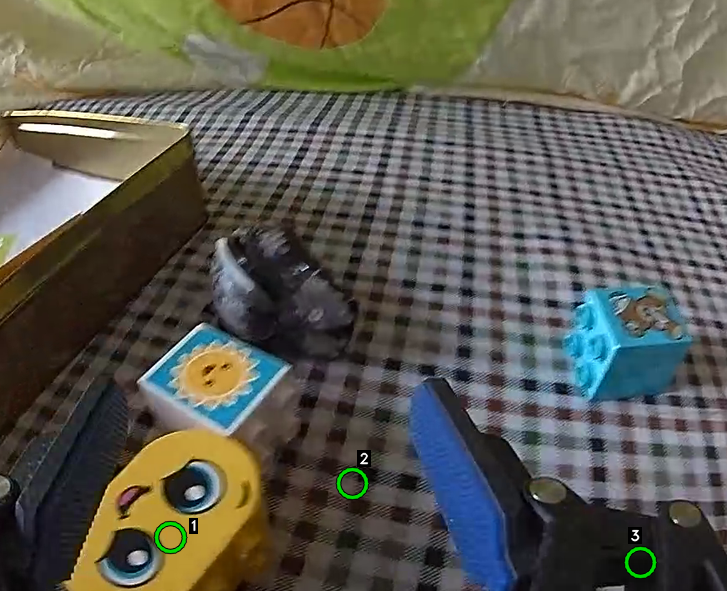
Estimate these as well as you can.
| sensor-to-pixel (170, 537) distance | 11.1 cm. |
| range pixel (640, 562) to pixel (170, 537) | 10.4 cm. |
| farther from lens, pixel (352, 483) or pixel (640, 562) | Pixel (352, 483). |
